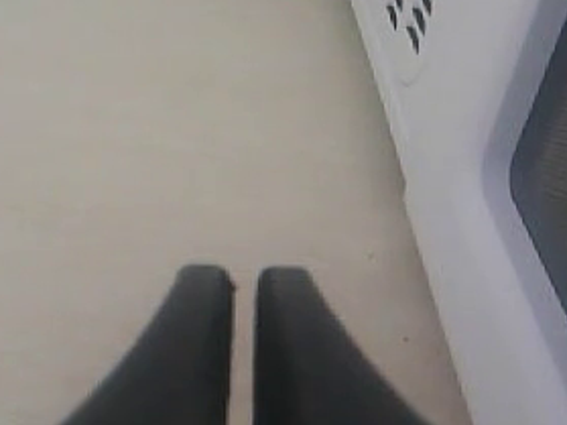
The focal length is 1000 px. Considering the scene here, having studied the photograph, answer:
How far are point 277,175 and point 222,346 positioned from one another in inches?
14.76

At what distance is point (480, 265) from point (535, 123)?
0.058m

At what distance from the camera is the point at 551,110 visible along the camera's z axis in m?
0.350

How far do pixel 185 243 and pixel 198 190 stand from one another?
0.038 meters

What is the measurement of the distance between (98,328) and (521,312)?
6.05 inches

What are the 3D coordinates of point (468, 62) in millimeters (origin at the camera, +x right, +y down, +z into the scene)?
(73, -59, 394)

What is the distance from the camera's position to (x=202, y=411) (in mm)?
85

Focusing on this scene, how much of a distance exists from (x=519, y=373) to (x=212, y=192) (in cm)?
16.5

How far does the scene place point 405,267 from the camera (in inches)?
16.93

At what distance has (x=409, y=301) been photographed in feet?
1.356

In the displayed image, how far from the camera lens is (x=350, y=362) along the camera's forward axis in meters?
0.093

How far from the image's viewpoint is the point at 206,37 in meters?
0.568

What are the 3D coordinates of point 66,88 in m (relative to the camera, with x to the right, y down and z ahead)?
(-0.111, -0.063, 0.504)

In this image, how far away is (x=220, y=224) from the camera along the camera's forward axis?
0.436m

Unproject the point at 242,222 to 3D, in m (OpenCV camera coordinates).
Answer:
(-0.018, 0.004, 0.438)

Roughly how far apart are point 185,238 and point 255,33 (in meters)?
0.196

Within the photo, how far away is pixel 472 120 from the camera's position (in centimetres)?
38.5

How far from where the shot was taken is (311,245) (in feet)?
1.422
